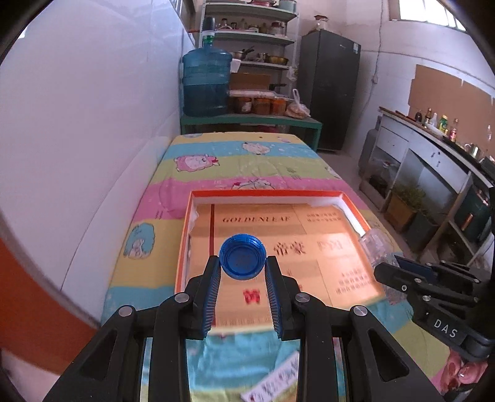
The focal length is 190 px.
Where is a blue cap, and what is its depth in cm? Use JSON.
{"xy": [243, 253], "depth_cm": 12.7}
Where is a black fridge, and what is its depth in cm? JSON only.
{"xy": [329, 62], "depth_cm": 139.4}
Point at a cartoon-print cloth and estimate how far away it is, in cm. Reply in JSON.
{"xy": [224, 366], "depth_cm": 14.9}
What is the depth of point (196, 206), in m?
0.336
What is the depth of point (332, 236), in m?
0.299
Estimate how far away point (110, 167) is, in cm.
23.8
